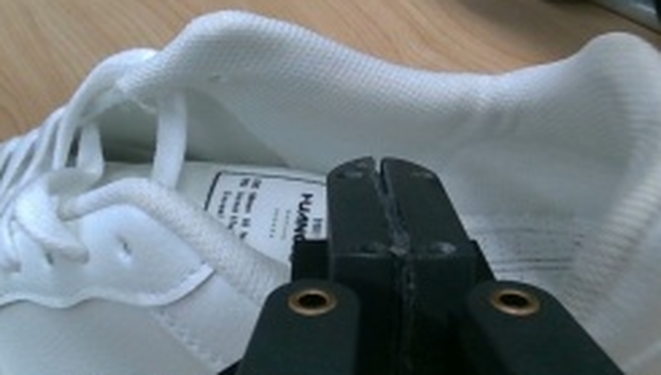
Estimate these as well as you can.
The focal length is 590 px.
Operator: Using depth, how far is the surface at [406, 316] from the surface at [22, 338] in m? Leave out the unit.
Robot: 0.116
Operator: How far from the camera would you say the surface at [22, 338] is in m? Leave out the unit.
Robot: 0.150
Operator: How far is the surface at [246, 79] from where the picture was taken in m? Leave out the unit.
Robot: 0.139
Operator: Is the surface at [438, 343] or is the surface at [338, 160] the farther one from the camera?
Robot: surface at [338, 160]
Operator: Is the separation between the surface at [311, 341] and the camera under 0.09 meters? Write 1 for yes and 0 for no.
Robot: 1
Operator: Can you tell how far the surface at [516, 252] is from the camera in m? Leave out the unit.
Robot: 0.128
